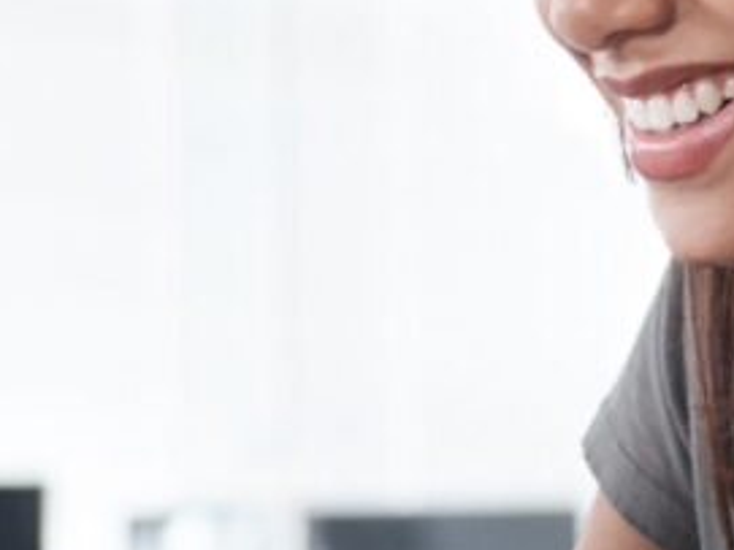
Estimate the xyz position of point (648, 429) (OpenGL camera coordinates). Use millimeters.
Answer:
(110, -60, -1278)

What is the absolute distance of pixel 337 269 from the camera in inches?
148

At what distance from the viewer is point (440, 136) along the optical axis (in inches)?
151

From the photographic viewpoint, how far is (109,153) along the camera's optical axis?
149 inches

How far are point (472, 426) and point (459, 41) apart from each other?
0.45 metres

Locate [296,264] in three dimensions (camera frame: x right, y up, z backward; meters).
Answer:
(-0.08, 0.01, -3.73)

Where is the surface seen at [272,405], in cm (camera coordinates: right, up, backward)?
(-11, -15, -372)

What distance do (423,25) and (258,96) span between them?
9.4 inches

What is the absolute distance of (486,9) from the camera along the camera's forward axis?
3.90 metres

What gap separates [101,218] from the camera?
3778mm

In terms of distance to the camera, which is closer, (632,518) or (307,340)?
(632,518)

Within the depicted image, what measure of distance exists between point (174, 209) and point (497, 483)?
21.5 inches

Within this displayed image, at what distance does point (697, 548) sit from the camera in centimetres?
126

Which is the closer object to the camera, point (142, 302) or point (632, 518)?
point (632, 518)

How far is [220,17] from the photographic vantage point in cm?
372

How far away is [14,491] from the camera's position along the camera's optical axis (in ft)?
13.2

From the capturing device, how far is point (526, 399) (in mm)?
3950

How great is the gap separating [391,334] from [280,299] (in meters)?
0.15

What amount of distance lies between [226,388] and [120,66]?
0.40m
